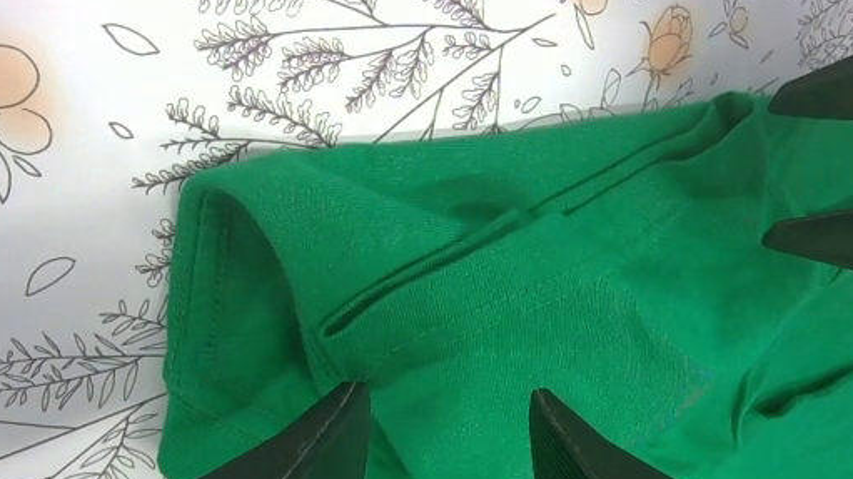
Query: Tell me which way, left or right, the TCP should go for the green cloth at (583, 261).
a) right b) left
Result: a)
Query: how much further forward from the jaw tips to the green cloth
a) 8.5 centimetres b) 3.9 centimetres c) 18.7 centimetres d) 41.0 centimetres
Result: b)
